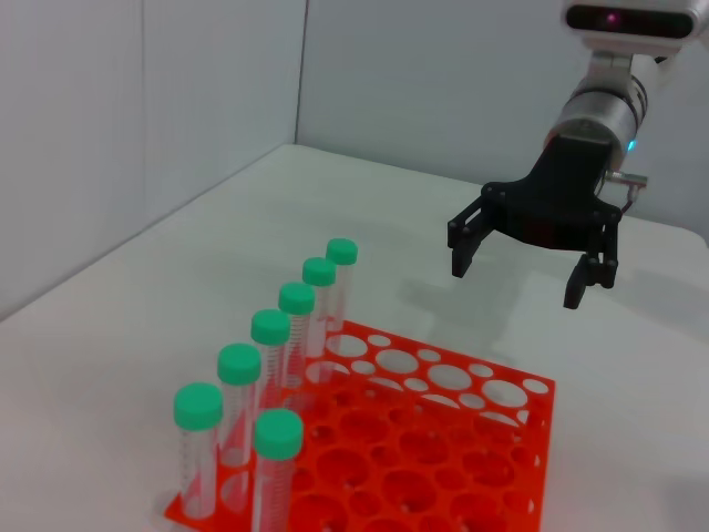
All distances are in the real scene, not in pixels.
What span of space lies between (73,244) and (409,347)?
309 mm

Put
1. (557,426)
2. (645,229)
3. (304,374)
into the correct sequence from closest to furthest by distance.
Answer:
(304,374), (557,426), (645,229)

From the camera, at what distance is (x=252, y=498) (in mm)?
339

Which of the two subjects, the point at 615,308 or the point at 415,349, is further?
the point at 615,308

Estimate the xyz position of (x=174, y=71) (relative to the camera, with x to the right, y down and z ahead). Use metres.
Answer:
(-0.168, -0.192, 0.660)

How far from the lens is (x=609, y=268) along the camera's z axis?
1.470ft

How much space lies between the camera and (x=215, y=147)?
30.67 inches

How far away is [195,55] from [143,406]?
1.279ft

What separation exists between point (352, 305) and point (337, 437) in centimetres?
23.3

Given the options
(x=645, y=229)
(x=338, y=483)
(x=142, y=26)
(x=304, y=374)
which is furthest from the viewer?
(x=645, y=229)

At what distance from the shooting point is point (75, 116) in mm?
544

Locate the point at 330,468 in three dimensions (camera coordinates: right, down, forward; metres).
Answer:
(-0.009, 0.108, 0.366)

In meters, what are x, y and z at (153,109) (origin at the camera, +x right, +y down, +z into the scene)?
(-0.183, -0.152, 0.643)

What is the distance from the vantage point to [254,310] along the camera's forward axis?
57.6 centimetres

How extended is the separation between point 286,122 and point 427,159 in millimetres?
206

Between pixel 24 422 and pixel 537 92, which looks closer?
pixel 24 422

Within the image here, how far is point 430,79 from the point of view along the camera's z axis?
0.91 meters

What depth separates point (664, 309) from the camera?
68.5 centimetres

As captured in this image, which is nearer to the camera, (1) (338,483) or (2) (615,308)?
(1) (338,483)

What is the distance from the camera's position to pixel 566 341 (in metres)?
0.60

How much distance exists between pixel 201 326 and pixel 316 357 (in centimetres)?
14.8

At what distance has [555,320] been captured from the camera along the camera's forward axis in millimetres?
633

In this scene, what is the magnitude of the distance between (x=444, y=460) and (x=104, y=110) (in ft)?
1.33
